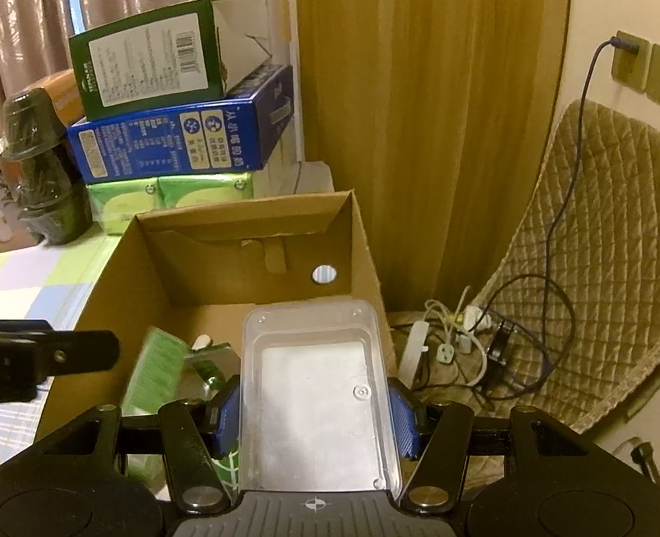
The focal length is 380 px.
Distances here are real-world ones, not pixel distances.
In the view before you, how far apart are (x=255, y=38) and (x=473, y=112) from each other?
403 millimetres

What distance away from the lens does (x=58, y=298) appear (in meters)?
0.433

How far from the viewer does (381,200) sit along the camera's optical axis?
748 mm

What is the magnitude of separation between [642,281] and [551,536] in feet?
1.737

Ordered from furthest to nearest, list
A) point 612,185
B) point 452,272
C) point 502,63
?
1. point 452,272
2. point 502,63
3. point 612,185

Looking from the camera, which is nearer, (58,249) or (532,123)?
(58,249)

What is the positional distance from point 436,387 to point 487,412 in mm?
111

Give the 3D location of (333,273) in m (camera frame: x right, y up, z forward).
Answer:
(0.003, -0.005, 0.401)

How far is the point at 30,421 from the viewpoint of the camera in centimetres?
29.5

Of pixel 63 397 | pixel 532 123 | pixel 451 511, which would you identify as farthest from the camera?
pixel 532 123

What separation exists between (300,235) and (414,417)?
0.919 ft

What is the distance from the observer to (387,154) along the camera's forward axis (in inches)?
26.90

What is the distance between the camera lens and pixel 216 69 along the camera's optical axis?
376mm

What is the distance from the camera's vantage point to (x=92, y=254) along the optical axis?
0.502 meters

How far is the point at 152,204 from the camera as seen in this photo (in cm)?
48.0

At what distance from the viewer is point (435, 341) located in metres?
0.743

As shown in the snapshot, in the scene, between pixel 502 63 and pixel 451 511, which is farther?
pixel 502 63

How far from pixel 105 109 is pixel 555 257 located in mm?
726

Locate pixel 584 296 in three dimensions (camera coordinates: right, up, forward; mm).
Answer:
(405, -38, 519)

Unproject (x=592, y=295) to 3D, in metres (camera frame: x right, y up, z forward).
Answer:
(0.408, -0.035, 0.500)

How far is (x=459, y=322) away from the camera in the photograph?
761 millimetres

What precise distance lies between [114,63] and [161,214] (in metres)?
0.222

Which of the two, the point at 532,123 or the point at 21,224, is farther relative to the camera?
the point at 532,123
